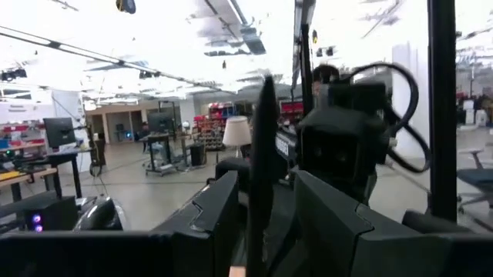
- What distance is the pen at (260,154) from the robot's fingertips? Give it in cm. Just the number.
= 2.5
